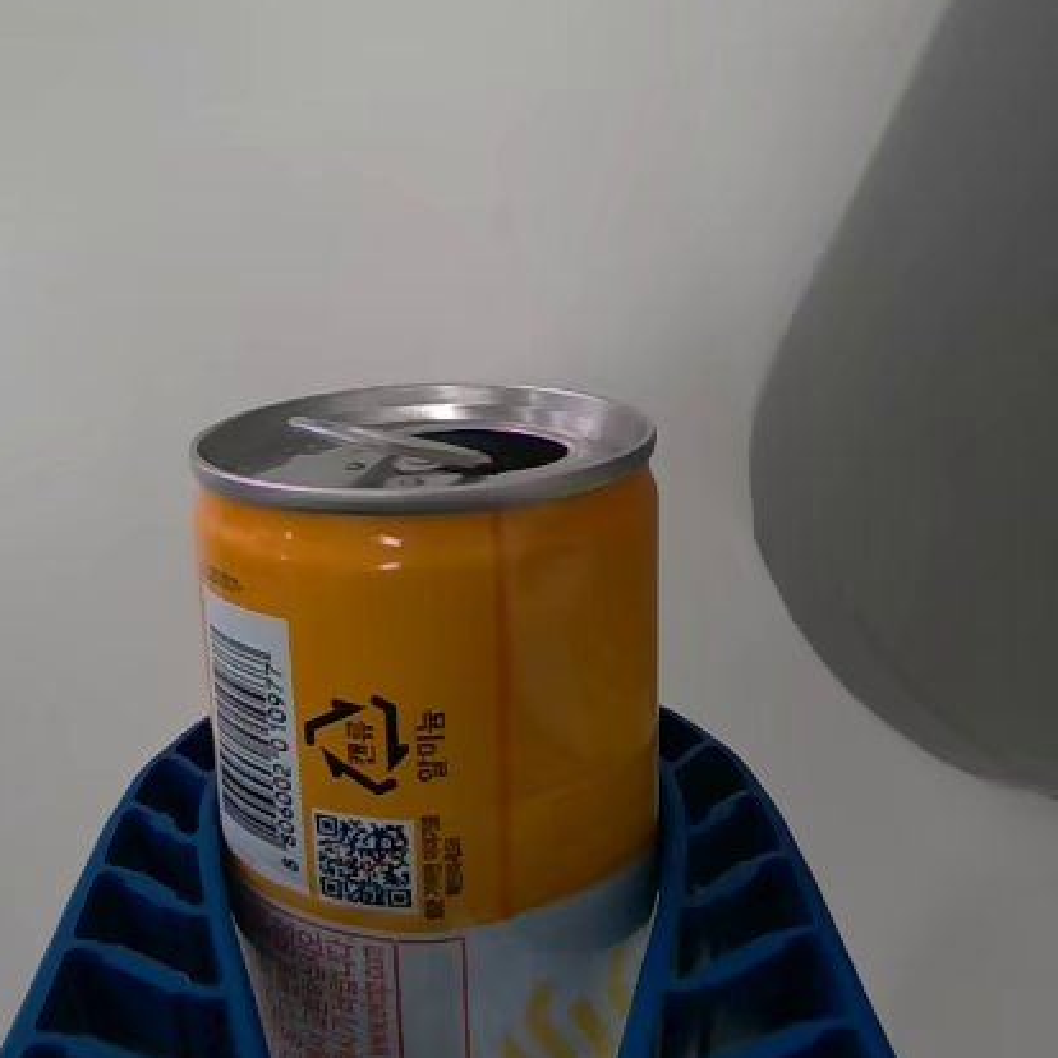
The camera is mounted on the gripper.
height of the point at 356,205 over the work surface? 0.0 cm
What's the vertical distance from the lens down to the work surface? 26.7 cm
